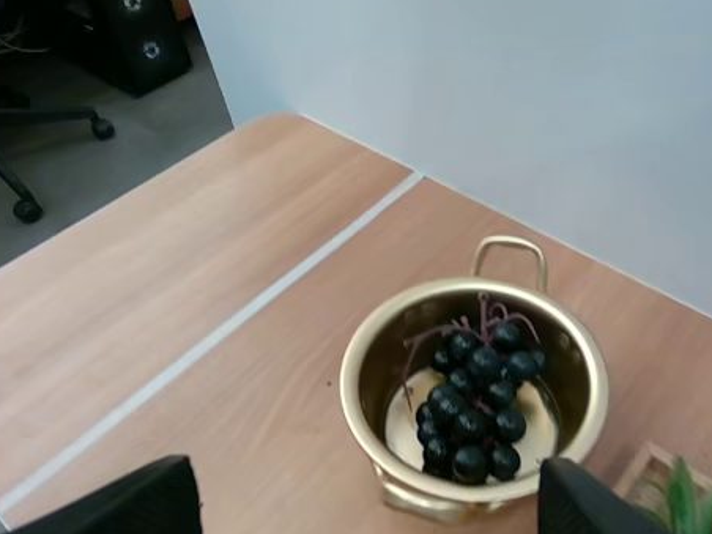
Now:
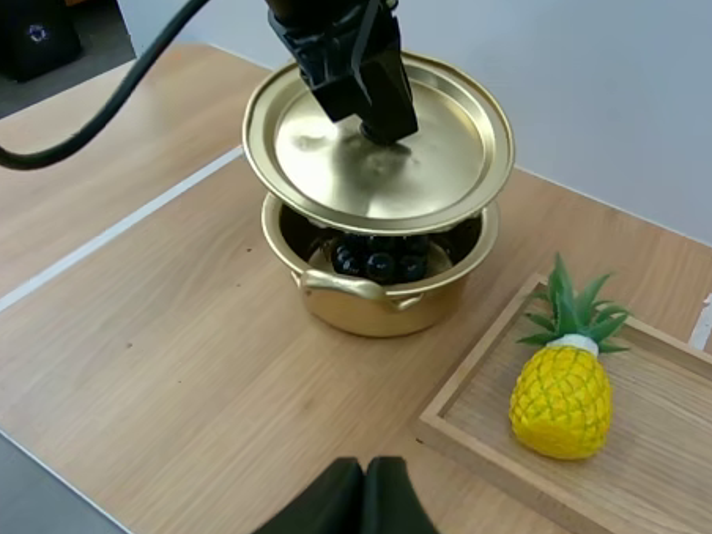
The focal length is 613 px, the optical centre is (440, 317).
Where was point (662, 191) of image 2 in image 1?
out of view
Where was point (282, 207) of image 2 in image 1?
[362, 365]
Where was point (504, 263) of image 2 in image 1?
[611, 411]
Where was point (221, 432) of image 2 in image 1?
out of view
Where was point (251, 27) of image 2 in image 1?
[342, 100]
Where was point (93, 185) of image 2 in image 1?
[178, 293]
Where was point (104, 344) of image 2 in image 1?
hidden
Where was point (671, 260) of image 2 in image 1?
out of view
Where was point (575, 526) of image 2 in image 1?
out of view
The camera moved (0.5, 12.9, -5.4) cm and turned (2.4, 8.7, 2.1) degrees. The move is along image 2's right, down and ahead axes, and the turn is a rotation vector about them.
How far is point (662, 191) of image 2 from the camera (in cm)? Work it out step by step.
Same point in image 1: out of view, so can't triangulate
Depth by eye ~ 53.3 cm
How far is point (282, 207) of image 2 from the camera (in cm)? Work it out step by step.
Same point in image 1: (362, 365)
Lens distortion: small
Without the rotation = (362, 365) rotated by (-2.4, -8.7, -2.1) degrees = (267, 398)
Shift in y = 398 - 207 = 191 px
Pixels from centre = 398 - 317 = 81 px
Depth = (focal length * move down - pixels from centre * move ahead) / shift = (613 * 12.9 - 81 * (-5.4)) / 191 = (7907.7 - (-437.4)) / 191 = 8345.1 / 191 = 43.7 cm
